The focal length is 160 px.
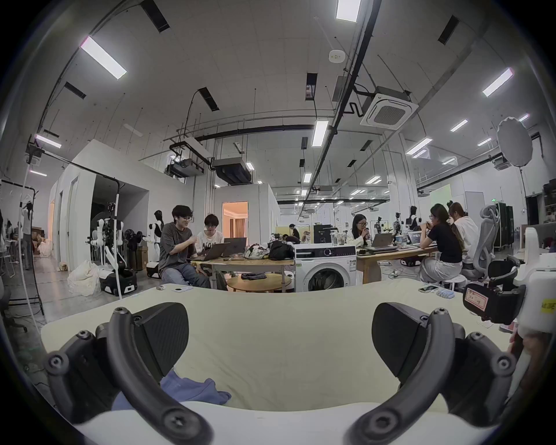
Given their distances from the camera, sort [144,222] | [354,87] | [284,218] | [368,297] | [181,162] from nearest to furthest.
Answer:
[368,297] < [354,87] < [144,222] < [181,162] < [284,218]

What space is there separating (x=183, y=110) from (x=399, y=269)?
8.058 metres

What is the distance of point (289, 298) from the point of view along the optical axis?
98.2 centimetres

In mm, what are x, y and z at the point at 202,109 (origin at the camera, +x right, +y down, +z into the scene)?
(-2631, -3964, 4476)

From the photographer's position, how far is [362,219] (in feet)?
7.000

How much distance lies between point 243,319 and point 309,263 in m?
0.905

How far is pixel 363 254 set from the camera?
146.8 centimetres

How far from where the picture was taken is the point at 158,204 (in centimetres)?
432.6

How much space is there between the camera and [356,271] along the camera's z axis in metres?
1.469

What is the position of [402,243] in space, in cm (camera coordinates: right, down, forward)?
(151.0, 24.4, 162.7)

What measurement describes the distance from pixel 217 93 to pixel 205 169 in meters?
3.045

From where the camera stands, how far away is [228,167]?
5.323 metres

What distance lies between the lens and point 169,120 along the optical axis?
460.6 centimetres

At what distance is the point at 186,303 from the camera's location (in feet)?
2.589

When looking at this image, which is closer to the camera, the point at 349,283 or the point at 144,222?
the point at 349,283

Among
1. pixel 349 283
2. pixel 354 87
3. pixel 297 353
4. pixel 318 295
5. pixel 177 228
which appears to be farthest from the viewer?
pixel 354 87

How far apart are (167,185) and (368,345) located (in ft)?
20.344

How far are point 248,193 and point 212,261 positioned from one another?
5.366 m

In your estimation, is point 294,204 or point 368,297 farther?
point 294,204

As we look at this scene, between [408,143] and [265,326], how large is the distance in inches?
345.17

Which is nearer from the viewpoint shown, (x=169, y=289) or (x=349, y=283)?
(x=169, y=289)

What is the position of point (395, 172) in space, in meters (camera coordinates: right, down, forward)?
(4.822, -2.078, 5.522)

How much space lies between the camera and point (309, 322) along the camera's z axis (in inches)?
25.26
